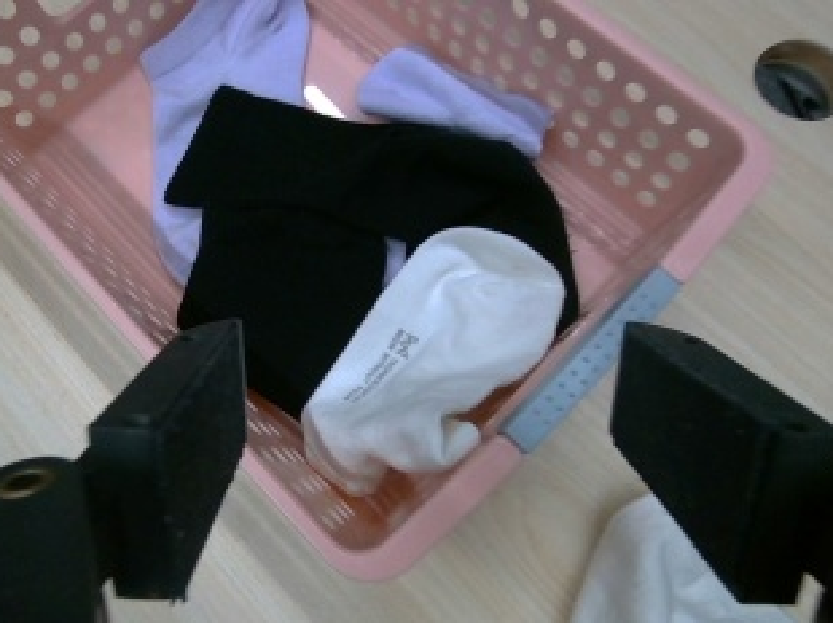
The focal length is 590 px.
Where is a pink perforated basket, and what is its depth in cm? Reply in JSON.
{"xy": [20, 73], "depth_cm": 27.9}
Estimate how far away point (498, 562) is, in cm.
25.0
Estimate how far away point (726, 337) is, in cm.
27.1
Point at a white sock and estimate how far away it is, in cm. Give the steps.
Location: (455, 331)
Edges: (341, 488), (523, 241)
Apparent size = √((523 − 341)² + (488 − 241)²) = 307 px
Actual size ≈ 12.8 cm
Depth = focal length × actual size ÷ apparent size = 590 × 12.8 ÷ 307 = 24.6 cm
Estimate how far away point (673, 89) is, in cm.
21.7
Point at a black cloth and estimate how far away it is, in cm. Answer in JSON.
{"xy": [310, 183], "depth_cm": 27.0}
